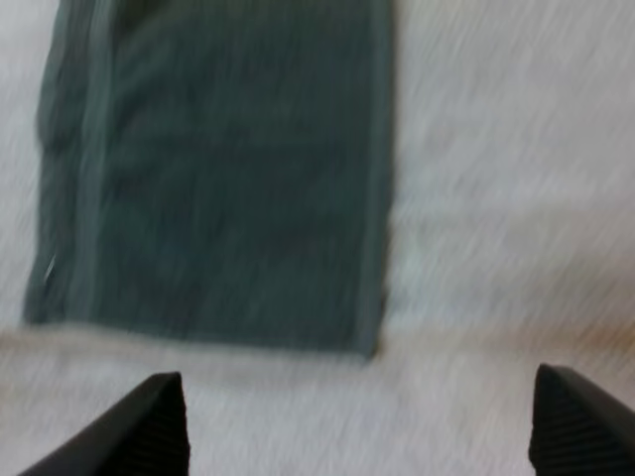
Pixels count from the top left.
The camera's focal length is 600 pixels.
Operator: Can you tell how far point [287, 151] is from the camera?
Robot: Around 37.7 cm.
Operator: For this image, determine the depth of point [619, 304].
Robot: Around 31.2 cm.
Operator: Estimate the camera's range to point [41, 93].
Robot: Around 45.9 cm.
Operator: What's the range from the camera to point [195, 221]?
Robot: Around 39.8 cm.
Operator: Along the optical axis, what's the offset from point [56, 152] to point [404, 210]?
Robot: Around -8.5 cm.
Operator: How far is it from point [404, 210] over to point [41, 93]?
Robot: Around 29.4 cm.
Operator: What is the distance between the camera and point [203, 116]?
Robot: Around 40.4 cm.
